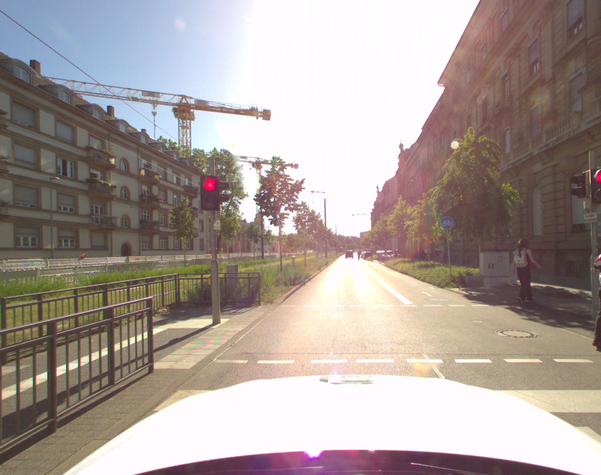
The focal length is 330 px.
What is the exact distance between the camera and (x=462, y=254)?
2807 cm

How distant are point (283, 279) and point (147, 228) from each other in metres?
33.4

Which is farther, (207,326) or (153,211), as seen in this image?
(153,211)

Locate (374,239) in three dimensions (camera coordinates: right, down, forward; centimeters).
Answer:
(1527, 53, 6539)

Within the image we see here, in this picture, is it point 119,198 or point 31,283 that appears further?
point 119,198

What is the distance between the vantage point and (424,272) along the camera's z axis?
1806 centimetres

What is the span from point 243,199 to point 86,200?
3554 cm

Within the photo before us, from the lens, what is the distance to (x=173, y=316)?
8.46 metres

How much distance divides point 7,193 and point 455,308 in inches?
1273

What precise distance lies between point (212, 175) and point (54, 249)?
3003 cm

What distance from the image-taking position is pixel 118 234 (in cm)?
3882

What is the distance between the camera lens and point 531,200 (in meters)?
17.7

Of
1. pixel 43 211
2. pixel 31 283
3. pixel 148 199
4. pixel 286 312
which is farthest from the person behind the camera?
pixel 148 199

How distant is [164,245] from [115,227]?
1121 cm

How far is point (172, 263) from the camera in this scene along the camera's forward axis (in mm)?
28043

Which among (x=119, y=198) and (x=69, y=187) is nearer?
(x=69, y=187)

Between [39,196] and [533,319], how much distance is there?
35421 mm

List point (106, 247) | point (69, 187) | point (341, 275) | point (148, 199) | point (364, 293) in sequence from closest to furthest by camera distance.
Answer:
1. point (364, 293)
2. point (341, 275)
3. point (69, 187)
4. point (106, 247)
5. point (148, 199)

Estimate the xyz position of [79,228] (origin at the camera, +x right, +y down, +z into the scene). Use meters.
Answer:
(-20.25, -0.72, 33.73)

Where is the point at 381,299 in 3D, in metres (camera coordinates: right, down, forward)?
(2.65, 1.97, 10.31)

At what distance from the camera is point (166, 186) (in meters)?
48.8

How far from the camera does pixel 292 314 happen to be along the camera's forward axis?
809 cm

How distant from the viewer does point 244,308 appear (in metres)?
9.14
